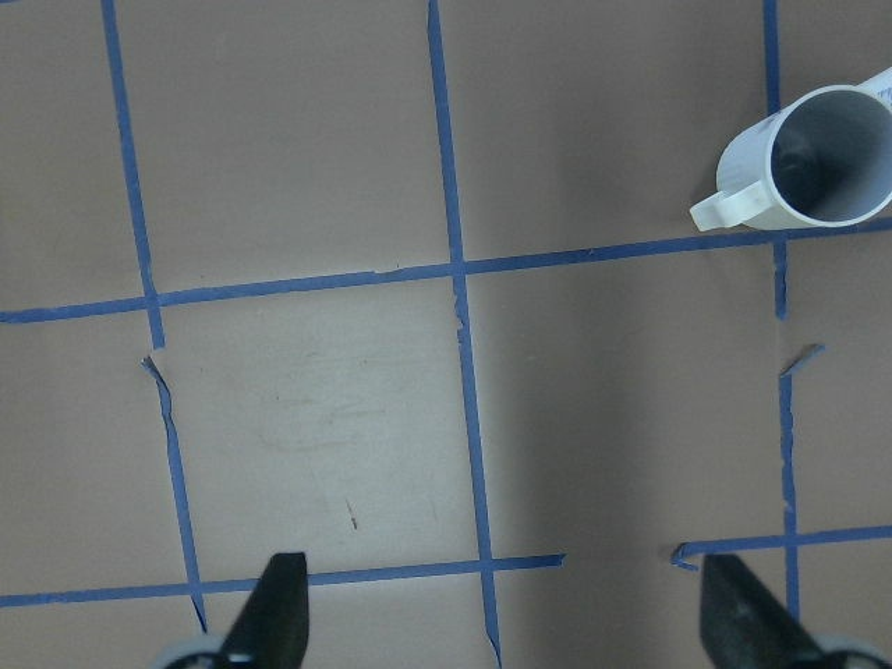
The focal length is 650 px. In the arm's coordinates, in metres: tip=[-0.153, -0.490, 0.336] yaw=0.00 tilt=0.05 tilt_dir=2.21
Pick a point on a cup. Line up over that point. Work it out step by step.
Cup: at (813, 166)
Where the gripper would land: (483, 379)
Offset right in the picture ≈ 0.242 m
Offset up in the picture ≈ 0.155 m
Picture right, in the arm's axes = (cos(yaw), sin(yaw)) = (cos(0.00), sin(0.00)) = (1.000, 0.000)
Picture up, in the arm's axes = (-sin(yaw), cos(yaw)) = (0.000, 1.000)
Move = offset right × picture right + offset up × picture up = 0.242 × (1.000, 0.000) + 0.155 × (0.000, 1.000) = (0.242, 0.155) m
Goal = tip + move = (-0.153, -0.490) + (0.242, 0.155) = (0.089, -0.335) m
Length of the move = √(0.242² + 0.155²) = 0.287 m
Lined up already (within 0.02 m)? 0.287 ≥ 0.02, so no
